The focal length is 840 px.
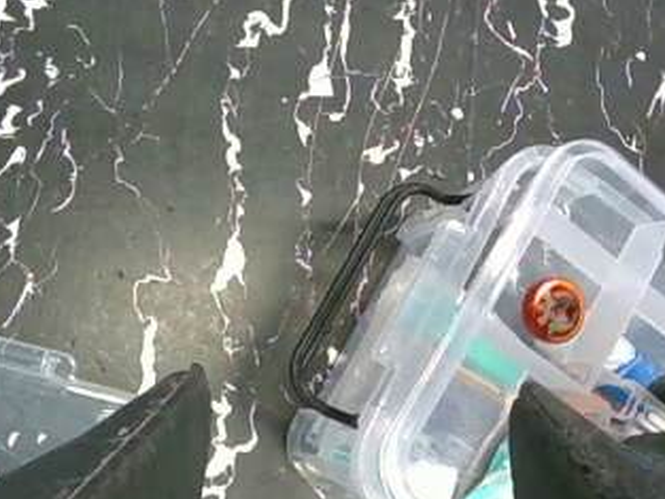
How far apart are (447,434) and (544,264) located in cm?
8.3

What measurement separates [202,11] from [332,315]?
16.8 centimetres

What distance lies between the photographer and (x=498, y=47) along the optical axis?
0.482 m

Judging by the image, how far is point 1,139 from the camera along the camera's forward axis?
0.393m

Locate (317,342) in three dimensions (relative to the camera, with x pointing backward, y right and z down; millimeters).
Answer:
(-417, -7, 47)

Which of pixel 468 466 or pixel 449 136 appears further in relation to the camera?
pixel 449 136

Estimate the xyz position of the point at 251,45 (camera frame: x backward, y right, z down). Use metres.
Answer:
(-0.437, -0.041, -0.105)

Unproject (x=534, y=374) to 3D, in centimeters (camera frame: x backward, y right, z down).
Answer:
(-32.4, 8.0, 4.9)

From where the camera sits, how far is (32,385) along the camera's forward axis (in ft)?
1.244

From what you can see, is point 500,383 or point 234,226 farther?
point 234,226

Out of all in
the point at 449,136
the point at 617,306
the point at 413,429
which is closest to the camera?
the point at 413,429

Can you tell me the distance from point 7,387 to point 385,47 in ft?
0.852

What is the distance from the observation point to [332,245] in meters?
0.434

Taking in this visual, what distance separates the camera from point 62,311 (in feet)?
1.275

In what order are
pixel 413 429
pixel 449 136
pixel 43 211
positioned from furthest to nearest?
pixel 449 136
pixel 43 211
pixel 413 429

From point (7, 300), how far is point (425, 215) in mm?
210

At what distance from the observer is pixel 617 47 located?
508 mm

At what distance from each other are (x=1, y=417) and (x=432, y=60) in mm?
288

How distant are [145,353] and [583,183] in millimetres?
214

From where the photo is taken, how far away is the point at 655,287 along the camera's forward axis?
1.221ft

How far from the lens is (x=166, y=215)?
41.0 centimetres

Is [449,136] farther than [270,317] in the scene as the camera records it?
Yes

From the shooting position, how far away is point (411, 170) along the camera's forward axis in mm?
454
